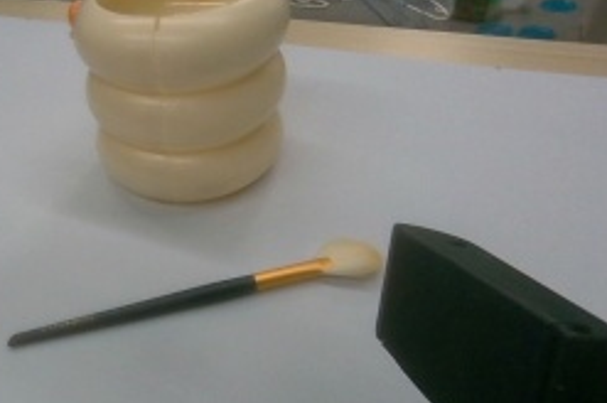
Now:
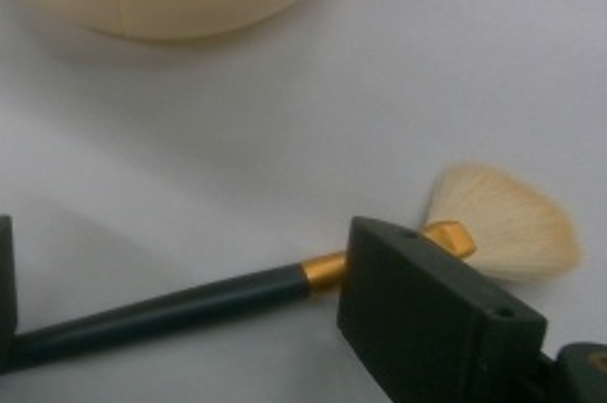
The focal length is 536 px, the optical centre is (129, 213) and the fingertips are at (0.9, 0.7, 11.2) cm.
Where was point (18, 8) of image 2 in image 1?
[125, 198]
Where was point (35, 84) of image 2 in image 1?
[133, 225]
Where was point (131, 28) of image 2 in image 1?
[176, 195]
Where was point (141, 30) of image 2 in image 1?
[180, 196]
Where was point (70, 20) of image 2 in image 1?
[149, 197]
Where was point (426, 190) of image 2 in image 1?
[316, 248]
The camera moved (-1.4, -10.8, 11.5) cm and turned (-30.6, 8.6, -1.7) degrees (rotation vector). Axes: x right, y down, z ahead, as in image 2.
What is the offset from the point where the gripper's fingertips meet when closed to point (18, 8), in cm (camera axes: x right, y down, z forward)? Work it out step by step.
In image 1: (125, 198)
Lens distortion: small
Corrected for the turn = (125, 198) rotated by (30.6, -8.6, 1.7) degrees = (39, -129)
Shift in y = -129 − 8 = -137 px
Pixels from centre = -129 − 213 = -342 px
Depth = (focal length × move down − pixels from centre × move ahead) / shift = (536 × (-10.8) − (-342) × 11.5) / (-137) = (-5788.8 − (-3933)) / (-137) = -1855.8 / (-137) = 13.5 cm
Right of the camera = (x − centre x) × depth / focal length = (18 − 129) × 13.5 / 536 = -2.8 cm
Down from the camera = (y − centre y) × depth / focal length = (8 − 213) × 13.5 / 536 = -5.2 cm
Offset = (right, down, depth) − fingertips = (-2.8, -5.2, 13.5) − (0.9, 0.7, 11.2) = (-3.7, -5.9, 2.3) cm
Would the fingertips close on that exact spot? no
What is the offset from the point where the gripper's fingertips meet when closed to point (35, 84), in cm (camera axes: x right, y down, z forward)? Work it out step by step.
In image 1: (133, 225)
Lens distortion: small
Corrected for the turn = (133, 225) rotated by (30.6, -8.6, 1.7) degrees = (49, -92)
Shift in y = -92 − 84 = -176 px
Pixels from centre = -92 − 213 = -305 px
Depth = (focal length × move down − pixels from centre × move ahead) / shift = (536 × (-10.8) − (-305) × 11.5) / (-176) = (-5788.8 − (-3507.5)) / (-176) = -2281.3 / (-176) = 13.0 cm
Right of the camera = (x − centre x) × depth / focal length = (35 − 129) × 13.0 / 536 = -2.3 cm
Down from the camera = (y − centre y) × depth / focal length = (84 − 213) × 13.0 / 536 = -3.1 cm
Offset = (right, down, depth) − fingertips = (-2.3, -3.1, 13.0) − (0.9, 0.7, 11.2) = (-3.2, -3.8, 1.8) cm
Would the fingertips close on that exact spot? no
